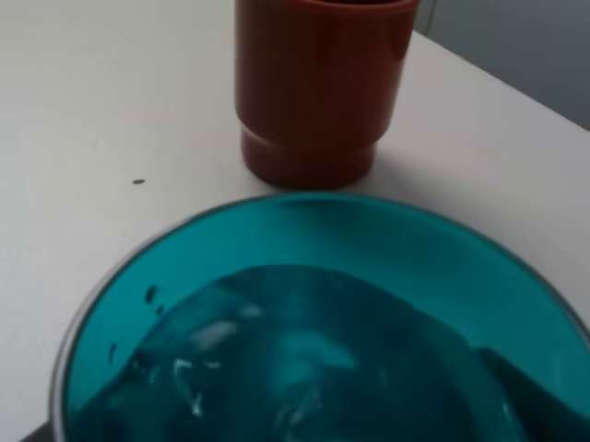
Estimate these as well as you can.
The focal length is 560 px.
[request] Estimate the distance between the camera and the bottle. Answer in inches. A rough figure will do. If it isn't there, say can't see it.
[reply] can't see it
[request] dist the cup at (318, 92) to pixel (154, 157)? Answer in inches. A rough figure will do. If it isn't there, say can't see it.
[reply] about 4 in
